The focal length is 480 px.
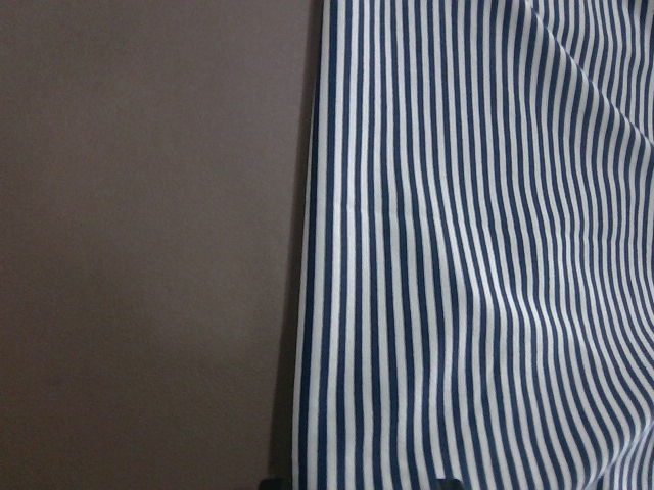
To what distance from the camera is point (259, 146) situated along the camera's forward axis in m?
0.173

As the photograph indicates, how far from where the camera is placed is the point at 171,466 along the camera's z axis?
0.480 feet

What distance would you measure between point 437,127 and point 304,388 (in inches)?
4.69

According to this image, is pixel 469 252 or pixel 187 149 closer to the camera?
pixel 187 149

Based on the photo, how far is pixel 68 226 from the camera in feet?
0.483

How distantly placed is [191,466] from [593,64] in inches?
10.08

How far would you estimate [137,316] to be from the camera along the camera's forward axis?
15.0 centimetres

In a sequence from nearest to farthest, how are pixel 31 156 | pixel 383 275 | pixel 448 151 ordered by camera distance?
pixel 31 156, pixel 383 275, pixel 448 151

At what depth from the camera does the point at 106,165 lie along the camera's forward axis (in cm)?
15.4

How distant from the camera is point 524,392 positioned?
19.4cm

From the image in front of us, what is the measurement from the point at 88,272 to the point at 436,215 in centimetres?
12.7

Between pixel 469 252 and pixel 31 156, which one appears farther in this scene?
pixel 469 252

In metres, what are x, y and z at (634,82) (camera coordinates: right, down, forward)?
(0.161, -0.087, 0.249)

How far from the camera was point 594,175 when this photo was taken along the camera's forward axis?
0.229m

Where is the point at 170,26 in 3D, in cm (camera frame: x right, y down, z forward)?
(-5.6, -7.9, 16.8)

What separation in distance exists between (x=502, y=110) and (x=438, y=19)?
0.049 meters

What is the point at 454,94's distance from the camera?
0.206 m

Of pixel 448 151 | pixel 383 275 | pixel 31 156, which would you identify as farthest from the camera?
pixel 448 151

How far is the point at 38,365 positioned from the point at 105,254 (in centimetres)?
3.7

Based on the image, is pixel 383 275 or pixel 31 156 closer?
pixel 31 156

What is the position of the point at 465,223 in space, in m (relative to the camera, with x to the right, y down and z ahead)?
(0.057, -0.010, 0.198)

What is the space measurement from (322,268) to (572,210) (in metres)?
0.126

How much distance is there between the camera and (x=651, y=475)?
0.213 meters
